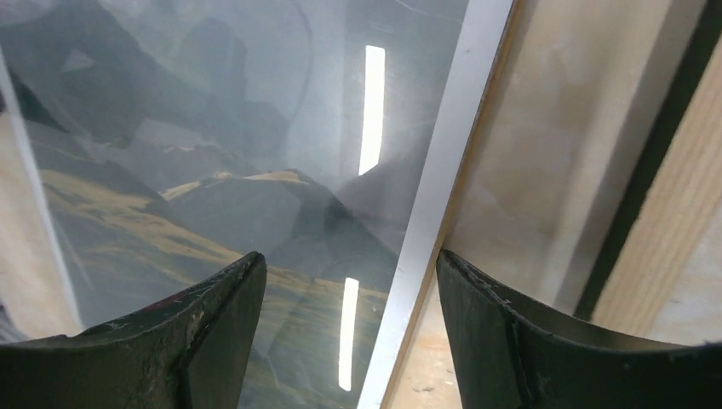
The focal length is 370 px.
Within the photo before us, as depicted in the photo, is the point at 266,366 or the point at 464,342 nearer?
the point at 464,342

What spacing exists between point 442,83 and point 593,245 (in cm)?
7.3

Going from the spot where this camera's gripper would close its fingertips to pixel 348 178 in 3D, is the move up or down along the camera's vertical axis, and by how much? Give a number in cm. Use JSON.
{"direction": "up", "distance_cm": 3.2}

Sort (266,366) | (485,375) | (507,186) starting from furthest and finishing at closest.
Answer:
(266,366) > (507,186) > (485,375)

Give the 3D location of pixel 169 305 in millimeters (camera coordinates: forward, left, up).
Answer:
(90, 47, -24)

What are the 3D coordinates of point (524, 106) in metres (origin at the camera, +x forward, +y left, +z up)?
(0.113, -0.051, 0.031)

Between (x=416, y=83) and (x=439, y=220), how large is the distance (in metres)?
0.050

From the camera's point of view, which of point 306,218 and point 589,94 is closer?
point 589,94

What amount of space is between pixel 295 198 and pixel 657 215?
0.433 feet

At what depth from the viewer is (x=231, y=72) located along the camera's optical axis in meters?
0.154

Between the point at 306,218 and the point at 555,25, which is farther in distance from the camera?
the point at 306,218

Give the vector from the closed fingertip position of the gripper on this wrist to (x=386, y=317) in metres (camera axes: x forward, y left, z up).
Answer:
(0.022, -0.016, -0.031)

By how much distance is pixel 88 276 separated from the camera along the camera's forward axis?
29.7 centimetres

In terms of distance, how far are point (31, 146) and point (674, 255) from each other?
1.193 feet

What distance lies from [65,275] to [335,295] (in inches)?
11.30

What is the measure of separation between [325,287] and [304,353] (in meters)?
0.055

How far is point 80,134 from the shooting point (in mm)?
223

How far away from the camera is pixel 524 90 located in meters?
0.112

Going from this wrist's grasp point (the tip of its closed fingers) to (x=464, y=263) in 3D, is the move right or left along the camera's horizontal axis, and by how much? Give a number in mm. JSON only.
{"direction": "right", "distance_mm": 39}

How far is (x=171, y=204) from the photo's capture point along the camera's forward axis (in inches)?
8.23

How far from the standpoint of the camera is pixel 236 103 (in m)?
0.160

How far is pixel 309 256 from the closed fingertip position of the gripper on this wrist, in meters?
0.035

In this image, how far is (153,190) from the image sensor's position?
0.696 feet

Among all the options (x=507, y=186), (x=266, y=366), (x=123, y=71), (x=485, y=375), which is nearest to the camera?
(x=485, y=375)

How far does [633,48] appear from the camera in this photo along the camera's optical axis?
0.097 m

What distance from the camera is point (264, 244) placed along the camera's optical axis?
18.7 cm

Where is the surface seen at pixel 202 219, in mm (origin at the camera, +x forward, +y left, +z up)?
(202, 88, -7)
